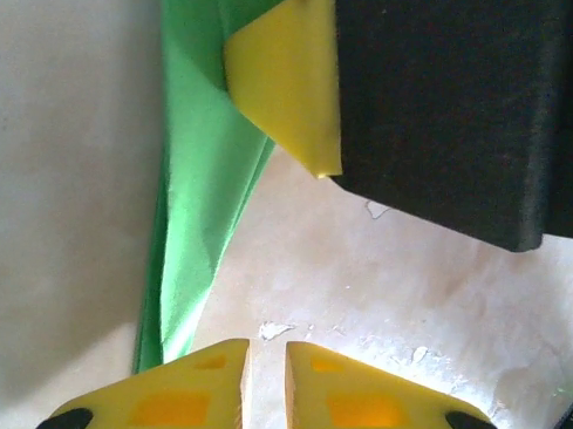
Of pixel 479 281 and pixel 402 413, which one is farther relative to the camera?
pixel 479 281

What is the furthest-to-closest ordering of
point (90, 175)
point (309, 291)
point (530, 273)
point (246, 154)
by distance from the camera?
point (530, 273) > point (309, 291) > point (246, 154) > point (90, 175)

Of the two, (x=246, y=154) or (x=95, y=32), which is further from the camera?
(x=246, y=154)

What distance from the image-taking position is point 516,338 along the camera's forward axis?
25.1 centimetres

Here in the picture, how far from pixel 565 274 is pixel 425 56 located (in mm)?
260

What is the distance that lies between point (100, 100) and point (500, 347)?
22.9 centimetres

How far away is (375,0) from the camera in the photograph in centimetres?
6.8

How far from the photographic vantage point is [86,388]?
10.1cm

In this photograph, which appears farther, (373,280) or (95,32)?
(373,280)

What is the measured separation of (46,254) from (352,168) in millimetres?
62

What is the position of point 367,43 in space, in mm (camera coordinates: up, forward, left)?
(27, 71, -13)

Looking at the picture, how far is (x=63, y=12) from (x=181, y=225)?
5.0cm

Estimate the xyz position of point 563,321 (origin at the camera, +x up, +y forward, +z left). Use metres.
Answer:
(-0.066, 0.292, -0.170)

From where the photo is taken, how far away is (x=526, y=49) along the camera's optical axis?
0.07 meters

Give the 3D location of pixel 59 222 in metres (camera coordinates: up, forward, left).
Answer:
(-0.002, 0.089, 0.045)

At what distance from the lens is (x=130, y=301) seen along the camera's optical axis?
103 millimetres

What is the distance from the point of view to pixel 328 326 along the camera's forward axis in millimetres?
149

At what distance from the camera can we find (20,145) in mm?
82

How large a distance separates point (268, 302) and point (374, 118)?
0.07m

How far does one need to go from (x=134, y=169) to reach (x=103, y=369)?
0.149ft

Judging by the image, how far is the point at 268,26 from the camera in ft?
0.27

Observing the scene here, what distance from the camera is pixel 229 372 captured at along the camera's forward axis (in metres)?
0.08

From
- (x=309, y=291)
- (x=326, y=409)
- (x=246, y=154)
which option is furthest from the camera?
(x=309, y=291)
